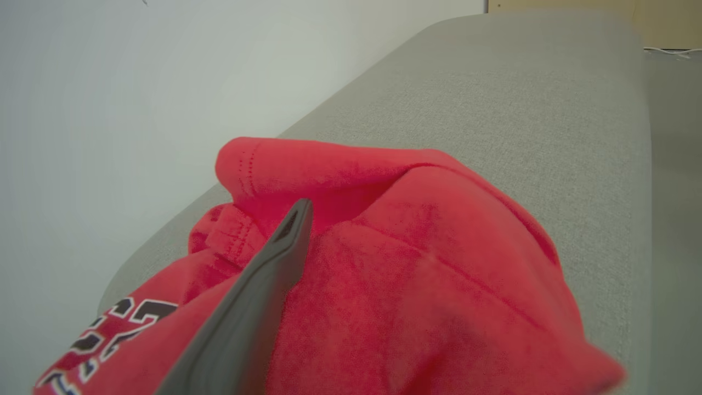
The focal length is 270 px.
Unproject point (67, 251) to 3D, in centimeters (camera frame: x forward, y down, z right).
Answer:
(33.7, 7.4, -37.4)

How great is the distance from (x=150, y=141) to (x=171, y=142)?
26 mm

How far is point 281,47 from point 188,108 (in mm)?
188

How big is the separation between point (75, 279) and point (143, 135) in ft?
0.70

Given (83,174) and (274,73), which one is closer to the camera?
(83,174)

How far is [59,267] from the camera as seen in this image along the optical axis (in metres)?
0.33

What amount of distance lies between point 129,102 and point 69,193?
13.9 centimetres

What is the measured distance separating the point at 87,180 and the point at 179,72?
18.8cm

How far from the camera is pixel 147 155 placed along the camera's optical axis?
376 millimetres

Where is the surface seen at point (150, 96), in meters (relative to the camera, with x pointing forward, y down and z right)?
(0.355, -0.134, -0.271)

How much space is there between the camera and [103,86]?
0.32 metres

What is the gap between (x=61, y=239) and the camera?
33.1cm

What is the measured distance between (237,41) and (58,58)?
219 mm

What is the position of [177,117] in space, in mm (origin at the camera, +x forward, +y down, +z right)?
(387, -114, -252)

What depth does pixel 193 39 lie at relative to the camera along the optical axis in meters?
0.37

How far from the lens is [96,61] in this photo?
0.986 feet

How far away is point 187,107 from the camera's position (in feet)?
1.29

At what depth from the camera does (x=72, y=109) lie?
0.990 ft

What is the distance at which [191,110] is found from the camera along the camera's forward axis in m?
0.40

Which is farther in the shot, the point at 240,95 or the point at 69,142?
the point at 240,95
